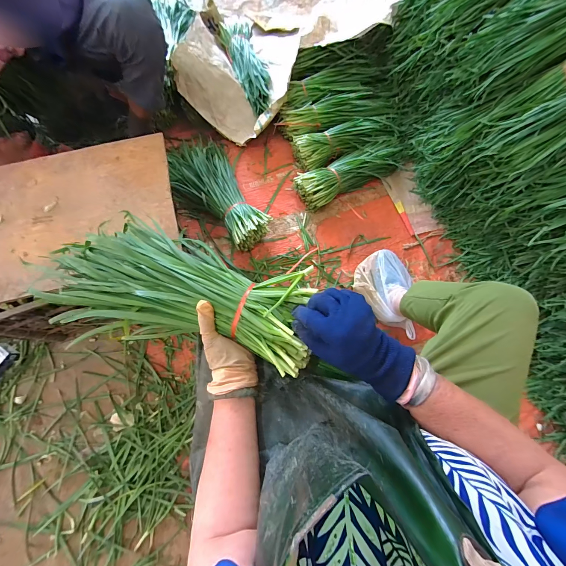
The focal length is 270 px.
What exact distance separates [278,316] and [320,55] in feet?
3.651

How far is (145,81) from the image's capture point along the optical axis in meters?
0.704

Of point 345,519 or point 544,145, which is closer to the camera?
point 345,519

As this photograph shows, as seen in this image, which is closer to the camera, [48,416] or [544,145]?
[544,145]

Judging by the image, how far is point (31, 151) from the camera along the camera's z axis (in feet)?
3.075

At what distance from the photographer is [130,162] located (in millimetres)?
652

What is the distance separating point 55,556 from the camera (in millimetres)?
669

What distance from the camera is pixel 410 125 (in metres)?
0.990

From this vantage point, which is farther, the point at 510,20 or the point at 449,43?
the point at 449,43

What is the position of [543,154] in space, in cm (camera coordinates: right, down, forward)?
(64.3, -31.8, 67.7)

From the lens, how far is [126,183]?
2.090ft

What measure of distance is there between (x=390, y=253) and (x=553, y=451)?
0.715m

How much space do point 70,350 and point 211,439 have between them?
0.698 metres

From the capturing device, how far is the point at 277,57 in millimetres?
1013

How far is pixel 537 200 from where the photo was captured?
0.717 meters

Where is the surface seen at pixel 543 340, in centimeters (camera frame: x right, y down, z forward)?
(75.3, 16.6, 79.5)

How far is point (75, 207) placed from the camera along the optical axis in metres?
0.615

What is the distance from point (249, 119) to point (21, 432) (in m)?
1.198

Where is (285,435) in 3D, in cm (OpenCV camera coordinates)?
(0.3, 20.9, 37.6)

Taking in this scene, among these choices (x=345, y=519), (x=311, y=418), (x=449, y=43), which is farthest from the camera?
(x=449, y=43)

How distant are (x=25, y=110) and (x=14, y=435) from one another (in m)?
0.890

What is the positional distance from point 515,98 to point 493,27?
0.703 feet

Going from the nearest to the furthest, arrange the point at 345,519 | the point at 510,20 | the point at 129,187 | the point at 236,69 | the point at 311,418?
the point at 345,519, the point at 311,418, the point at 129,187, the point at 510,20, the point at 236,69
